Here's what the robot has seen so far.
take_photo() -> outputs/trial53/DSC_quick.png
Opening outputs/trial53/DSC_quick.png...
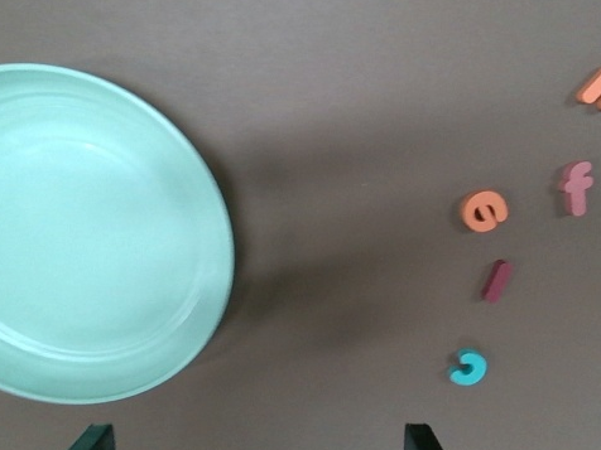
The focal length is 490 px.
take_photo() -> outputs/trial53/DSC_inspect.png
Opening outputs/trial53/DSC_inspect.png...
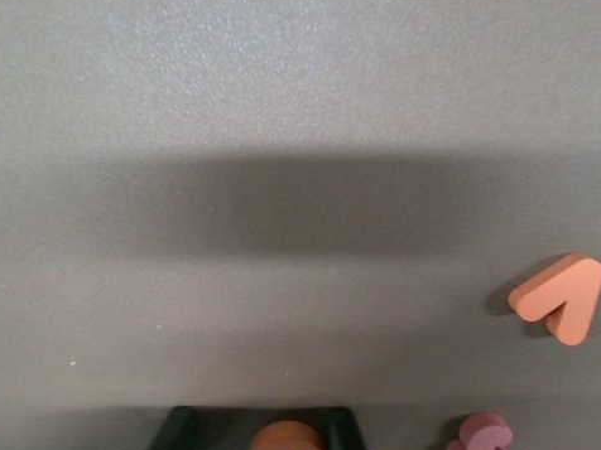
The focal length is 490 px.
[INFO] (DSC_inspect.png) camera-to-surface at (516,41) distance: 5 inches
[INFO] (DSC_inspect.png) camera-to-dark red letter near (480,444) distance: 6 inches
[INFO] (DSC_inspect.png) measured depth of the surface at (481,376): 6 inches
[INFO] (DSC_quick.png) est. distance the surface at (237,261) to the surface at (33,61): 6 inches
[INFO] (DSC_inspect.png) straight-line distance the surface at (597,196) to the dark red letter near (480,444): 3 inches
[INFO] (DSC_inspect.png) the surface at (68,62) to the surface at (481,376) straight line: 6 inches
